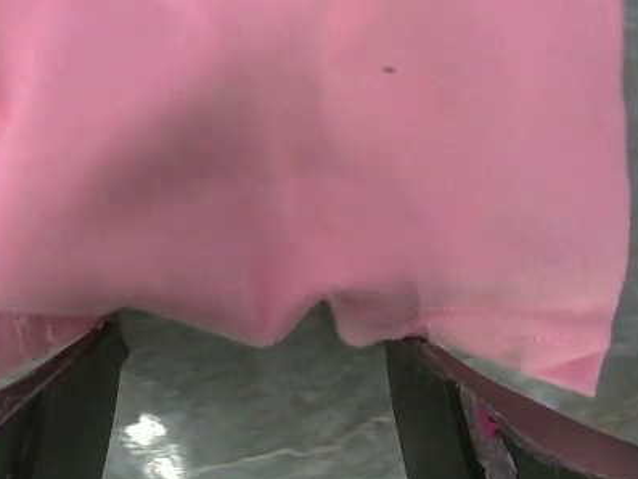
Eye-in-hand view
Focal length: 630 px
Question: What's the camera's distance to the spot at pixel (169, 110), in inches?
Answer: 5.2 in

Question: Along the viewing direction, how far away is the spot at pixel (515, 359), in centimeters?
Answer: 15.6 cm

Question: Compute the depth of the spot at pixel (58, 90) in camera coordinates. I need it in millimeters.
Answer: 129 mm

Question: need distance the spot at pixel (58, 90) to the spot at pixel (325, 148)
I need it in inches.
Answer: 2.3 in

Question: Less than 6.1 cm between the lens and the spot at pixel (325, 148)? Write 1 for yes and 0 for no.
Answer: 0

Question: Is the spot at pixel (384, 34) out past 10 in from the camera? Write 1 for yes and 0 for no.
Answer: 0

